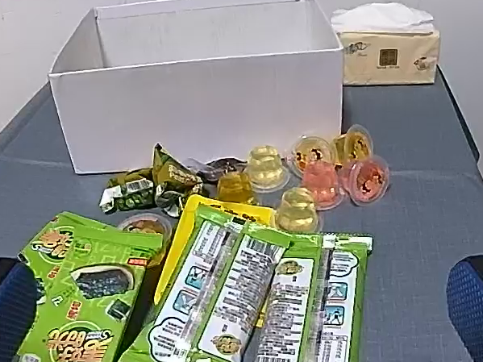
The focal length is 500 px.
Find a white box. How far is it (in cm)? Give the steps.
Location: (207, 76)
Endpoints: (52, 95), (342, 64)
Apparent size = sqrt((342 - 52)^2 + (95 - 64)^2) = 292 px
Real size ≈ 28.1 cm
Distance from the camera = focal length * real size / apparent size = 500 * 28.1 / 292 = 48.1 cm
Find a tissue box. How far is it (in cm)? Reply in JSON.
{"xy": [377, 59], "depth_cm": 60.9}
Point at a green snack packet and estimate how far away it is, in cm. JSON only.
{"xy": [91, 266], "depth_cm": 36.0}
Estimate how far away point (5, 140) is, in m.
0.582
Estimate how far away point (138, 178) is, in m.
0.448
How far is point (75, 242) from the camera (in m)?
0.376
